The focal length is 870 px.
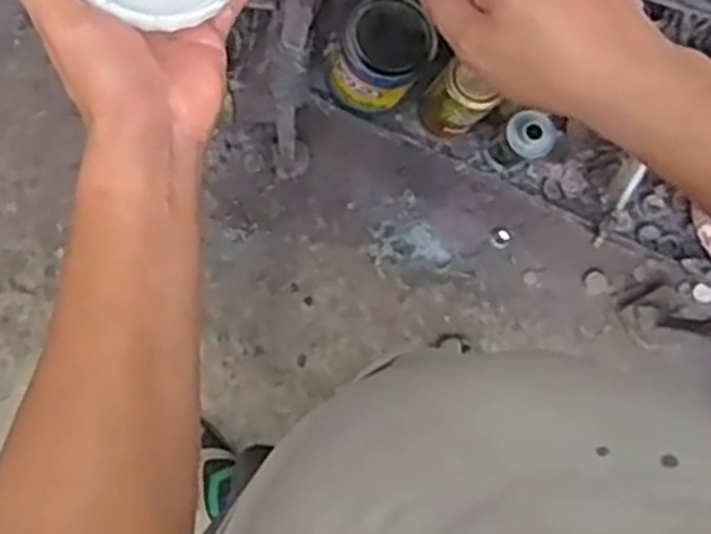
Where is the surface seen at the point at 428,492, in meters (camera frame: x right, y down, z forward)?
(0.025, 0.082, 0.338)

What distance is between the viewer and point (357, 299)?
1480 millimetres

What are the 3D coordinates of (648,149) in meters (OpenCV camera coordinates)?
(0.130, -0.054, 0.402)

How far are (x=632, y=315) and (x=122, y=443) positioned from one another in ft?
4.224

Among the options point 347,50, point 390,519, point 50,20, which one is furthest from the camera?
point 347,50

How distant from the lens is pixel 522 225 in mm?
1525

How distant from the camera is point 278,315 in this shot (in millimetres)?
1463

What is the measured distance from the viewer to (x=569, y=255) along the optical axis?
5.020 feet

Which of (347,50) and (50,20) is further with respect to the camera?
(347,50)

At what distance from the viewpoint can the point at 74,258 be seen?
0.397 metres

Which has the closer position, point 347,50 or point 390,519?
point 390,519

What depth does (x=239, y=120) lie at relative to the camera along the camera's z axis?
1460 millimetres

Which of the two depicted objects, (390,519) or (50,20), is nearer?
(390,519)

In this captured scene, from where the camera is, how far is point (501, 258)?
1525mm

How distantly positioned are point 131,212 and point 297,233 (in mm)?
1071

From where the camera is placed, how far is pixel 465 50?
0.417m

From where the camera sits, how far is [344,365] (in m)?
1.474

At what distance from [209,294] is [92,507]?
1099 millimetres

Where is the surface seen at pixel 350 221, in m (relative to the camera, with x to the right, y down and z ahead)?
(-0.012, -0.079, 1.479)

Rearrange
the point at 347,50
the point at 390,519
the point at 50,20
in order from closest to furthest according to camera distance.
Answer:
1. the point at 390,519
2. the point at 50,20
3. the point at 347,50

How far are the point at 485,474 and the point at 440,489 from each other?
0.017m

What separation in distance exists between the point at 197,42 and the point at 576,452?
0.888 feet

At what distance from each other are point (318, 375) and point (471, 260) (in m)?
0.326
